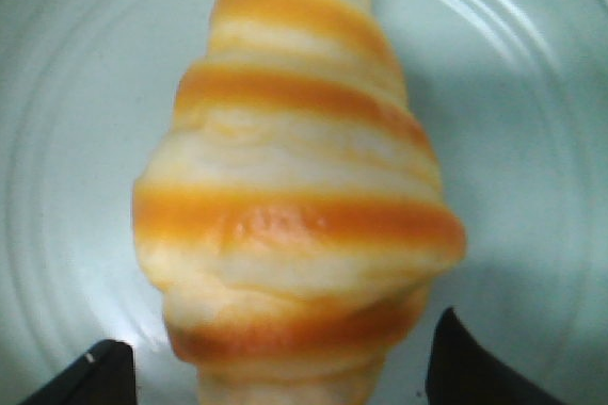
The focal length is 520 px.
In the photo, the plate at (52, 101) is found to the left of the gripper.
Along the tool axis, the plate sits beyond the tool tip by 6.0 cm.
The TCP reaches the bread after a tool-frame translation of 0.3 cm right, 3.5 cm up and 0.4 cm back.
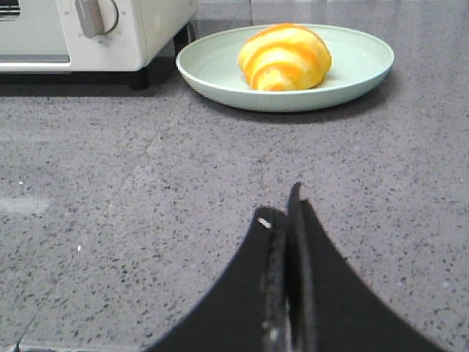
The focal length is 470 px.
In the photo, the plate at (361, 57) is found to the right of the gripper.
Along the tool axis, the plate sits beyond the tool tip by 35.0 cm.
